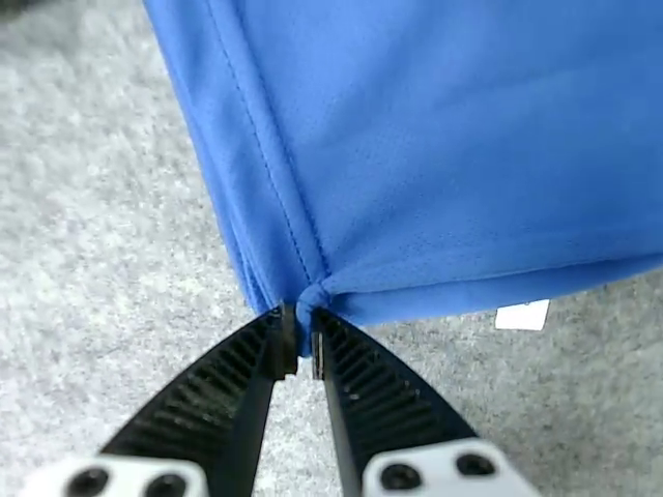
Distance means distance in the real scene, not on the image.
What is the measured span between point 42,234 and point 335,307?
88 mm

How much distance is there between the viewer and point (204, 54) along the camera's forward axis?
11.5cm

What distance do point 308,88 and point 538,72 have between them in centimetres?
5.6

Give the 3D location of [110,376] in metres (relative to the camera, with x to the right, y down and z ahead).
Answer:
(-0.068, 0.043, 0.154)

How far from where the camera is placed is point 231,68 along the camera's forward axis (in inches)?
4.57

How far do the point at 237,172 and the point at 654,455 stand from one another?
0.529ft

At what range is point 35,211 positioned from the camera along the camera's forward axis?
13.6 centimetres

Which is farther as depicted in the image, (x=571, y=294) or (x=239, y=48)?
(x=571, y=294)

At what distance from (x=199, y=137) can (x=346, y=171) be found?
3.9 cm

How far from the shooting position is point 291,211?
0.124m

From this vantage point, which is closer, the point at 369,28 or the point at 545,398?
the point at 369,28

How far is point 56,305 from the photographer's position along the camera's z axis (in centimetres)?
14.6

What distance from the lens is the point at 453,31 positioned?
113 millimetres

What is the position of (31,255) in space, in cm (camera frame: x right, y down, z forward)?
(-8.6, 0.4, 14.0)

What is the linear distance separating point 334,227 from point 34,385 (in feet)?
0.376

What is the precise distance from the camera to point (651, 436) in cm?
15.2

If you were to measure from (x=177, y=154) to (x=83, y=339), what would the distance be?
6.8cm

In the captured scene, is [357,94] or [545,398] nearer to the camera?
[357,94]

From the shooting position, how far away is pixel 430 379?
5.88 inches

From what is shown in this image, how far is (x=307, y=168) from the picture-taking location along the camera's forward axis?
4.81 inches

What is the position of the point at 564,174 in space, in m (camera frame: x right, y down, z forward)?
(0.062, -0.018, 0.121)
